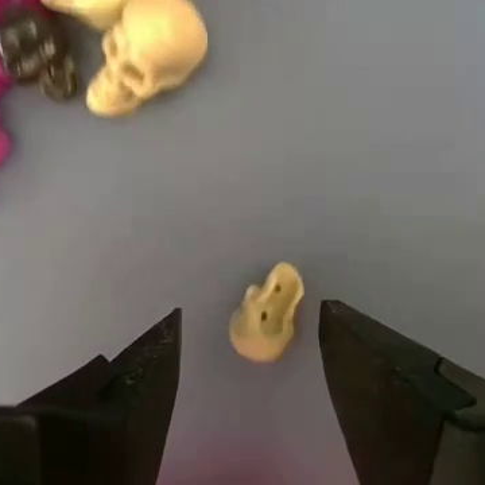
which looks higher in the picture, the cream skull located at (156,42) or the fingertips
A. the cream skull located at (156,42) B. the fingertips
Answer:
A
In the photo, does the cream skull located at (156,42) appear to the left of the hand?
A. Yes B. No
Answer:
A
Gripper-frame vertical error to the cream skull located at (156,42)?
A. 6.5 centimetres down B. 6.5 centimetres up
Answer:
B
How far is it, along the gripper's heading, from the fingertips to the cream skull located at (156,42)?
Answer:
1.2 centimetres.
